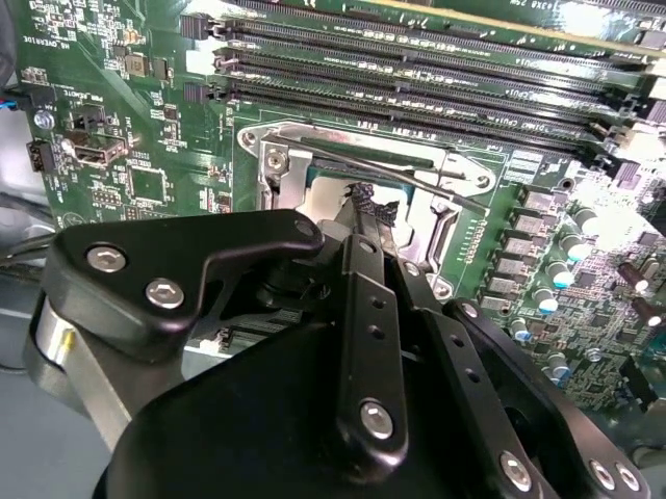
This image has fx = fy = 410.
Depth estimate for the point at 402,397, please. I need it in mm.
Roughly 69 mm from the viewpoint.

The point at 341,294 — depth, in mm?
Depth: 95 mm.

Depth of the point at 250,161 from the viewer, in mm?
170 mm from the camera.

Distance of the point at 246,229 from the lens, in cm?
About 10.0 cm from the camera.

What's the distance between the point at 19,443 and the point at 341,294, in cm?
approx 16.9 cm

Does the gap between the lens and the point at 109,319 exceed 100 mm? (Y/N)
N

